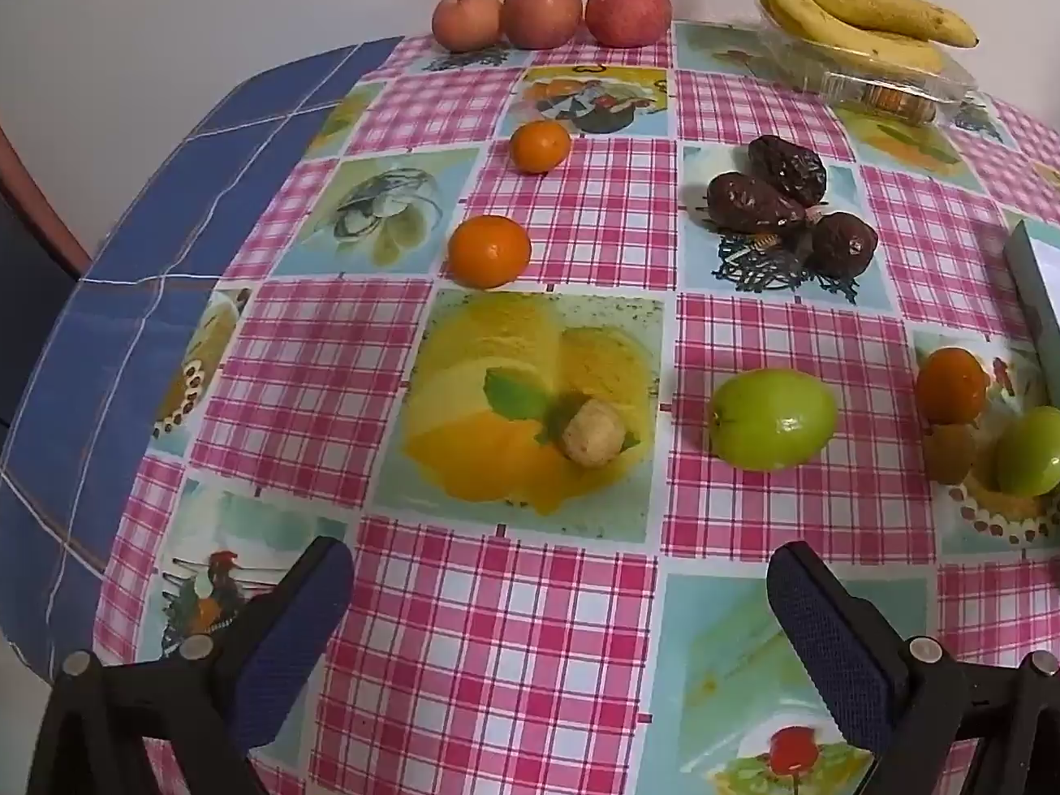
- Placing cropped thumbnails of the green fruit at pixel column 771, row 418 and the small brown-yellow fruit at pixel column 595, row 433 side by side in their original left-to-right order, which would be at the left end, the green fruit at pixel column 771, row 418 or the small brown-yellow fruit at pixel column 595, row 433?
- The small brown-yellow fruit.
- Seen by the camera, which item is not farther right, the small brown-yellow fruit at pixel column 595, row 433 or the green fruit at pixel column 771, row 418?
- The small brown-yellow fruit.
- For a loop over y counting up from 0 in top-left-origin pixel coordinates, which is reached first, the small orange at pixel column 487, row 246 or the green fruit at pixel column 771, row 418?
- The small orange.
